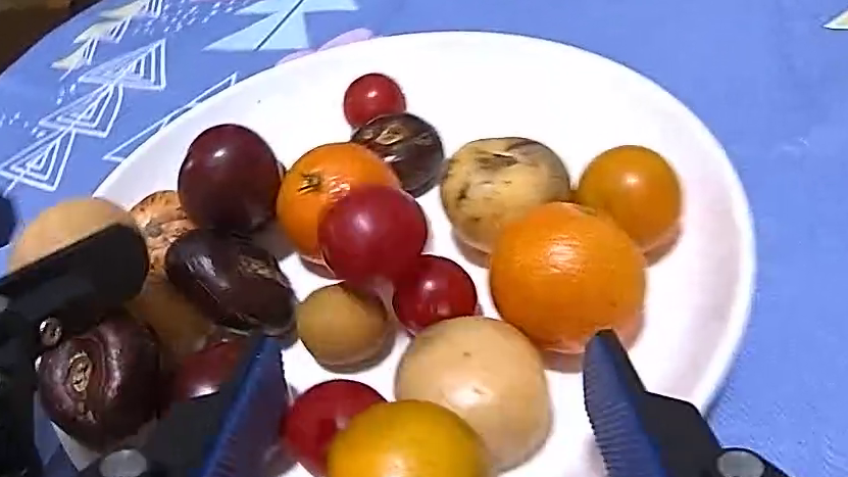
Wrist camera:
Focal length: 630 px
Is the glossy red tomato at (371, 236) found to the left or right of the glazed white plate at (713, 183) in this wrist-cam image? left
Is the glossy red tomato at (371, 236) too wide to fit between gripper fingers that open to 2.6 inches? no
